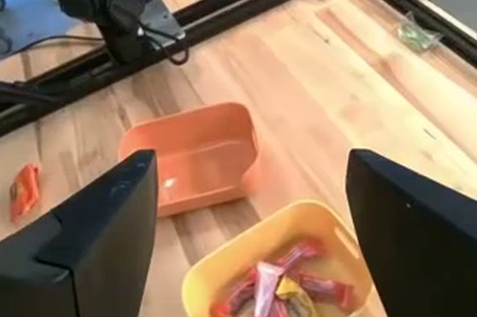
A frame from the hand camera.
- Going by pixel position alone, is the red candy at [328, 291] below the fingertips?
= yes
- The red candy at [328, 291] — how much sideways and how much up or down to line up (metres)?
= right 0.092, down 0.266
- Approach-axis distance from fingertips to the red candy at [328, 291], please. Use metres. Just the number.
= 0.242
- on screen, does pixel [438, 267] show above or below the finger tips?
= below
